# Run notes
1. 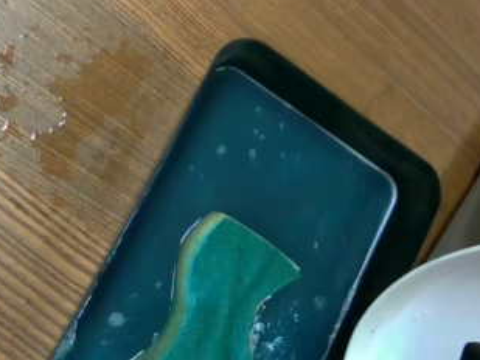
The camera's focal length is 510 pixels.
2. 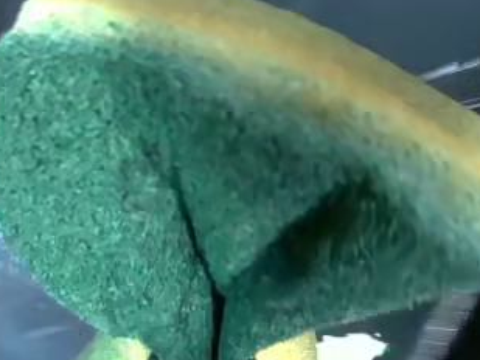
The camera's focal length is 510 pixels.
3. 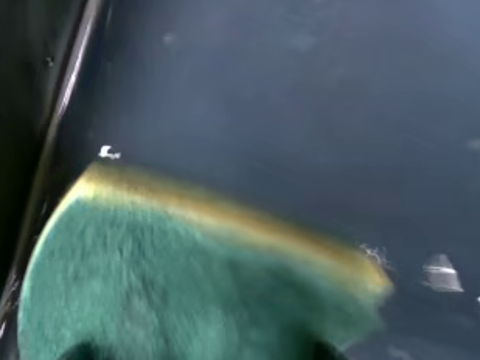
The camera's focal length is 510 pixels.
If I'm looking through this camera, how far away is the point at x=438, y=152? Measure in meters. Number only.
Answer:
0.12
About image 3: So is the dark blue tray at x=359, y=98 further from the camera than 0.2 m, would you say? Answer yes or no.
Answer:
No
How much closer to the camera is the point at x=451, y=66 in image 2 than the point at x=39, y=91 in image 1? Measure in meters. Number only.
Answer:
0.16
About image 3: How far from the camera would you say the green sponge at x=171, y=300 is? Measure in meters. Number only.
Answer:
0.09
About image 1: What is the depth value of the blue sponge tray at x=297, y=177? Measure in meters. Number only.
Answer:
0.35
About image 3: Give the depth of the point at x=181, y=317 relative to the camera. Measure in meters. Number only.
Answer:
0.09
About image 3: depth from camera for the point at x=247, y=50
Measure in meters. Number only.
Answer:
0.11
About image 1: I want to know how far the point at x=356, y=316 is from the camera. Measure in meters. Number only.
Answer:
0.36
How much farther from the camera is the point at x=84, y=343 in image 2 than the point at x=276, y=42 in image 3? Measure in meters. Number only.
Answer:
0.04
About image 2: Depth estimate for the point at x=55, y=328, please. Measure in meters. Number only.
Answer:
0.15
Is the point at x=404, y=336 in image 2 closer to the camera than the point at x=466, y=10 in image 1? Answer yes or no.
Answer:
Yes
